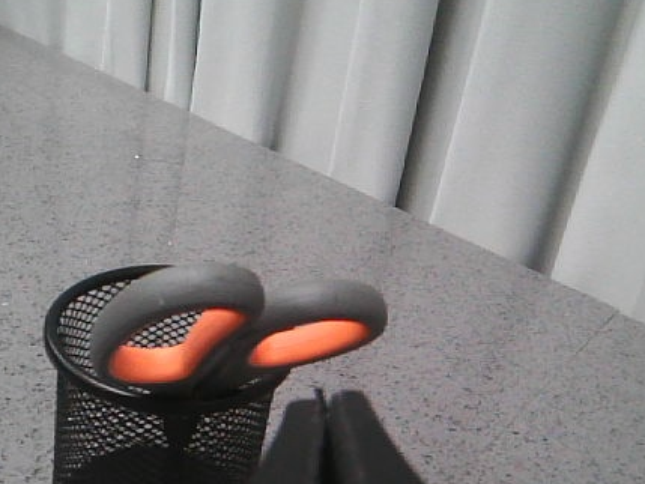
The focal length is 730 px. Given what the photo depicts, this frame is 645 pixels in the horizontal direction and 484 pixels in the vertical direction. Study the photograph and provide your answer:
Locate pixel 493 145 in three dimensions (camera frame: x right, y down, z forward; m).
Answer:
(0.144, -0.081, 0.617)

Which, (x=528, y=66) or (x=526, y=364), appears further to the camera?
(x=528, y=66)

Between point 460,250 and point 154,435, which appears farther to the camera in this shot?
point 460,250

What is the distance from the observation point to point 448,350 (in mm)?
478

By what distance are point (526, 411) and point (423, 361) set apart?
68 mm

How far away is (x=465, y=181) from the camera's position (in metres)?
0.642

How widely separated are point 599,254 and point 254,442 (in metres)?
0.407

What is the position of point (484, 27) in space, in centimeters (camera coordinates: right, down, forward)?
(13.0, -17.2, 59.3)

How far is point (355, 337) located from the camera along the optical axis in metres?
0.207

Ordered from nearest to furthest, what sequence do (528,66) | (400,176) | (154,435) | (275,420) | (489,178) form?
1. (154,435)
2. (275,420)
3. (528,66)
4. (489,178)
5. (400,176)

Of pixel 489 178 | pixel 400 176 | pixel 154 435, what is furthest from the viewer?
pixel 400 176

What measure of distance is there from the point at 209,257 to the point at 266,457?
1.450ft

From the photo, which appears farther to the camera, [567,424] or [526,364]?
[526,364]

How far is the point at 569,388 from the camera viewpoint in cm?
46.4

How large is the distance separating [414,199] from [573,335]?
227 millimetres

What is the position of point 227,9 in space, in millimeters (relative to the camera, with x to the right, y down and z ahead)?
(-93, -229, 733)

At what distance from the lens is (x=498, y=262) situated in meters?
0.619

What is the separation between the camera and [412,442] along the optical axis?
388 millimetres

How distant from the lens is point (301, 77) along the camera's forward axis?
74.4 centimetres

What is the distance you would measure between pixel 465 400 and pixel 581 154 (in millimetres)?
270

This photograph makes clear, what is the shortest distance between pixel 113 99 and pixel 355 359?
0.489 m

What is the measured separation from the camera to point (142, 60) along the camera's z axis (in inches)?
32.85

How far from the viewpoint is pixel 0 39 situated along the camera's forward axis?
935 mm
